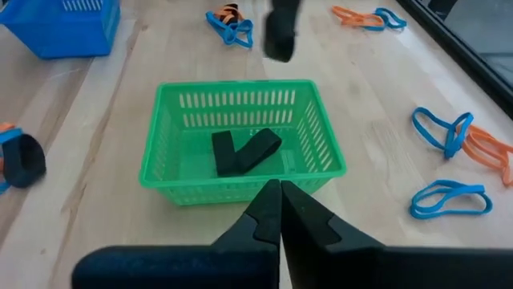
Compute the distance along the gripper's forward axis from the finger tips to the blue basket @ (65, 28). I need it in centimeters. 24.7 centimeters
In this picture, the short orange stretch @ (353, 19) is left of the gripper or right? right
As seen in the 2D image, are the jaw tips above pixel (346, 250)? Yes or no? yes
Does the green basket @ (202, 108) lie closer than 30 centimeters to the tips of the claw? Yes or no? yes
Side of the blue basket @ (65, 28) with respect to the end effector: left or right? left
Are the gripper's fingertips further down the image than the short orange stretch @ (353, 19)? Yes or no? yes
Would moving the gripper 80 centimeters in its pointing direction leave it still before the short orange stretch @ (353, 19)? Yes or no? no
